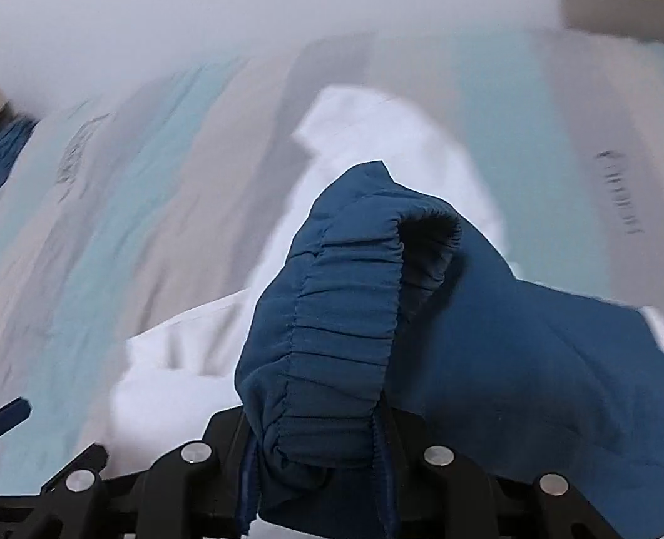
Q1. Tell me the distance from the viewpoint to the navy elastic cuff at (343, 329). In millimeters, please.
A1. 93 mm

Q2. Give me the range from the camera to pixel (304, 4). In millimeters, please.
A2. 624 mm

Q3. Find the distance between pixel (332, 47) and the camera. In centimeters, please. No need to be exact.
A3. 63 cm

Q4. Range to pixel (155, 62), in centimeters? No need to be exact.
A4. 74 cm

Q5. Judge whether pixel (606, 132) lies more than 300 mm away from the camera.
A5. Yes

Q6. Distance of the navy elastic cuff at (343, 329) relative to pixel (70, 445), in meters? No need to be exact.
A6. 0.41 m

